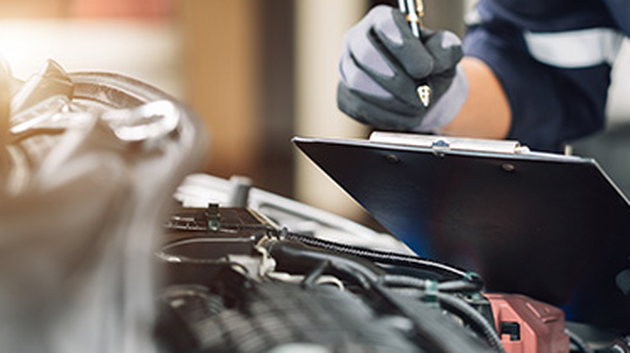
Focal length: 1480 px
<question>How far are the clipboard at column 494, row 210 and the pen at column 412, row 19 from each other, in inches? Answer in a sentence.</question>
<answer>The estimated distance from the pen at column 412, row 19 to the clipboard at column 494, row 210 is 11.8 inches.</answer>
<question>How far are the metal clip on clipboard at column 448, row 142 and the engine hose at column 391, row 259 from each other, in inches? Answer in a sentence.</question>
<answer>The estimated distance from the engine hose at column 391, row 259 to the metal clip on clipboard at column 448, row 142 is 4.3 inches.</answer>
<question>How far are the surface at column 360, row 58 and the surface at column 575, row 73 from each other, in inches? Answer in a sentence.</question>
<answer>The estimated distance from the surface at column 575, row 73 to the surface at column 360, row 58 is 15.4 inches.</answer>
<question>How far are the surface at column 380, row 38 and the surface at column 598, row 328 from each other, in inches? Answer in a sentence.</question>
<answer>The estimated distance from the surface at column 598, row 328 to the surface at column 380, row 38 is 12.3 inches.</answer>
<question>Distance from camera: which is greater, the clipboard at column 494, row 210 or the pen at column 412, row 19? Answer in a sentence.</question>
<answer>Between the pen at column 412, row 19 and the clipboard at column 494, row 210, the one that lies farther from the camera is the pen.</answer>
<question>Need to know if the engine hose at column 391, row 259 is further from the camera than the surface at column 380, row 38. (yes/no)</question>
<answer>no</answer>
